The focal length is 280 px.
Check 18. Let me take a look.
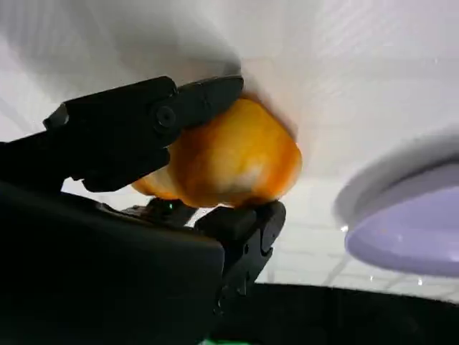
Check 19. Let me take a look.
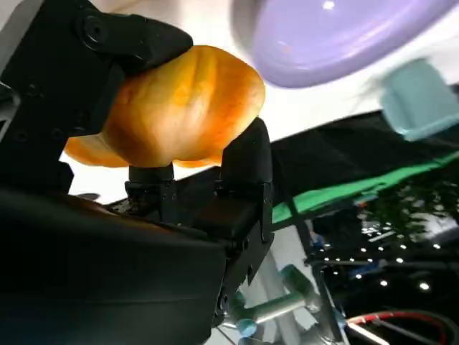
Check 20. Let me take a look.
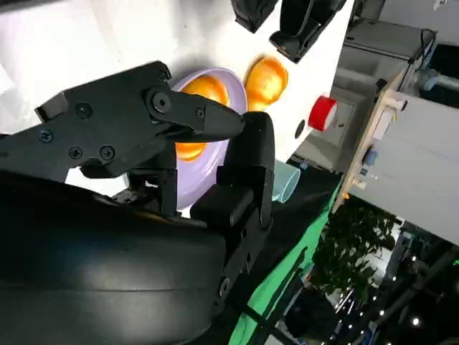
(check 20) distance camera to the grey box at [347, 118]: 85 inches.
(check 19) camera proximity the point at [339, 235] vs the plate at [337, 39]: The plate at [337, 39].
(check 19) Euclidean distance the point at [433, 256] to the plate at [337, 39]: 217 inches.
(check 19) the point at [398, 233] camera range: 158 inches.
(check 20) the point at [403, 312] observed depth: 182 inches.
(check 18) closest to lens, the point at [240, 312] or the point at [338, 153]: The point at [338, 153].
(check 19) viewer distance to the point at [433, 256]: 178 inches.
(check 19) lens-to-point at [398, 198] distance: 159 inches.
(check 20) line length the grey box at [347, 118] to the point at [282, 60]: 73 inches.
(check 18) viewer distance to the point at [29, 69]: 6 inches.
